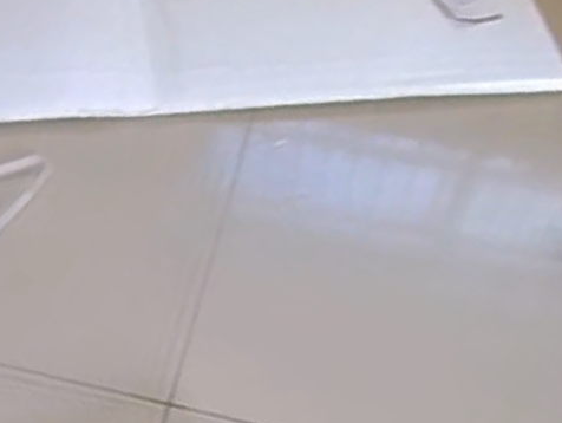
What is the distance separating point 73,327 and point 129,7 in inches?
12.64

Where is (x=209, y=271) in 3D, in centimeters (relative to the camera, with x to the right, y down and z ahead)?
(-5.2, 4.3, 62.9)

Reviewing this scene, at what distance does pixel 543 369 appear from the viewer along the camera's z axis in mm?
597

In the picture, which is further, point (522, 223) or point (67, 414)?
point (522, 223)

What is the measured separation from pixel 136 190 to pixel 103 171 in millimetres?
31

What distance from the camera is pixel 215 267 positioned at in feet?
2.07

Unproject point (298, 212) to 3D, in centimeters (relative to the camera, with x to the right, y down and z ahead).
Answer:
(1.3, 0.0, 66.8)

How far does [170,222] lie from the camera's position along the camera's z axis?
0.64 meters

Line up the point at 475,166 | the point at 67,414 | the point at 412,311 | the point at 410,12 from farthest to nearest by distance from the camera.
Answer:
the point at 410,12 > the point at 475,166 > the point at 412,311 > the point at 67,414

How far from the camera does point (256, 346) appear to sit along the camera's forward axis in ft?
1.98

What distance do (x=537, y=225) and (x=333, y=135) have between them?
177mm

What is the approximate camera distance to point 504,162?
714 millimetres

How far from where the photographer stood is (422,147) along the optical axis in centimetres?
71.9

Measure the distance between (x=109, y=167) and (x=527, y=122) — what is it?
0.35m

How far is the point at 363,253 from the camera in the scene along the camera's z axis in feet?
2.14

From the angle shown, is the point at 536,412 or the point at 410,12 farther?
the point at 410,12

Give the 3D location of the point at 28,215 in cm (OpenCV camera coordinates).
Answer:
(-18.9, 0.3, 63.8)

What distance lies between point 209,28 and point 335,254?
0.24m

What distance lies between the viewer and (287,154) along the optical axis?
0.70 meters

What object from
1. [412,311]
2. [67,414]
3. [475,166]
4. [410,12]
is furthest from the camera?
[410,12]

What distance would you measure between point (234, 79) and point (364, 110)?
11.4 cm

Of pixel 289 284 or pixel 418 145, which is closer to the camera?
pixel 289 284

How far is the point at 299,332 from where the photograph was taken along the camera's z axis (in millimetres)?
614
